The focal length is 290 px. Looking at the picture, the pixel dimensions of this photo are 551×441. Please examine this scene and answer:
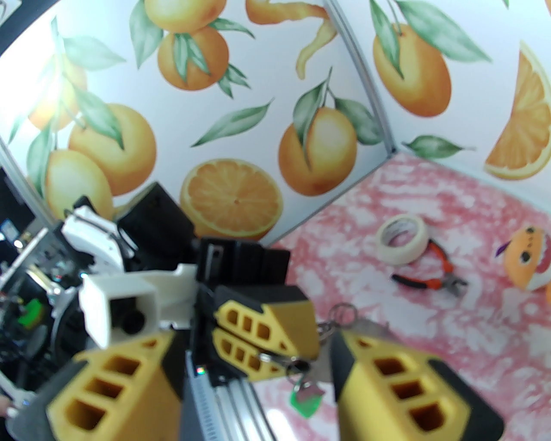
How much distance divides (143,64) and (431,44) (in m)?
0.698

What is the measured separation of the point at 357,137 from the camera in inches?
34.02

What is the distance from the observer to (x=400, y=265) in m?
0.516

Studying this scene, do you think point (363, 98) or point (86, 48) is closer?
point (86, 48)

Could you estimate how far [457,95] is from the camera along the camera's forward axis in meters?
0.505

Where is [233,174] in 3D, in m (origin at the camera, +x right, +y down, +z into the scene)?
(-0.069, -0.094, 0.788)

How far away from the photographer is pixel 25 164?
58.0cm

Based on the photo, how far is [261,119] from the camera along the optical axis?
29.71 inches

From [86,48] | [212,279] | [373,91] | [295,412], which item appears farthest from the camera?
[373,91]

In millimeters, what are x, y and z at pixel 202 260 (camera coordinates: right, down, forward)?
(-39, 37, 197)

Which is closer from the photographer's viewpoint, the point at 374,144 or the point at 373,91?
the point at 373,91

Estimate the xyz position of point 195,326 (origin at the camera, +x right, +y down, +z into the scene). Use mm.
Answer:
(-44, 83, 186)

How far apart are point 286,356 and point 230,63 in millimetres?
706

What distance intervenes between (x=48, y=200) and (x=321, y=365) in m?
0.812

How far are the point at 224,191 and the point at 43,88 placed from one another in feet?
1.990

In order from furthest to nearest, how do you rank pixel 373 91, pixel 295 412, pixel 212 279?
pixel 373 91
pixel 295 412
pixel 212 279

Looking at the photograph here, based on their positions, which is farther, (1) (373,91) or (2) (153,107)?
(1) (373,91)

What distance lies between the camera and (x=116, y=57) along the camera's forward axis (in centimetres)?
57.5

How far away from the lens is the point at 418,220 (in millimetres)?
521

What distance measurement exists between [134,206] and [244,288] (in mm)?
125

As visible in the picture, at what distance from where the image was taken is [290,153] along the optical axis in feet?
2.681

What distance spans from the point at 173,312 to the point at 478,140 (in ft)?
2.358

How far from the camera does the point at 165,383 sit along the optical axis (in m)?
0.069
